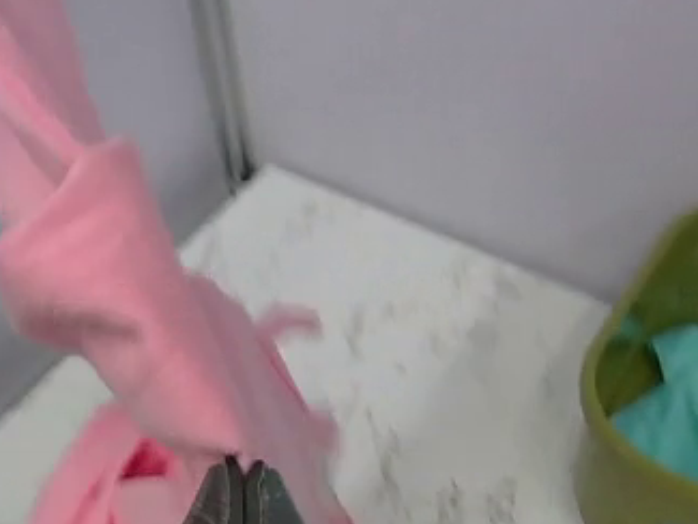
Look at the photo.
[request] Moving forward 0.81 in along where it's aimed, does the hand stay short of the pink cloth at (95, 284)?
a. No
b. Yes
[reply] b.
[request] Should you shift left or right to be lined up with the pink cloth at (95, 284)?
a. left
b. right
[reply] a.
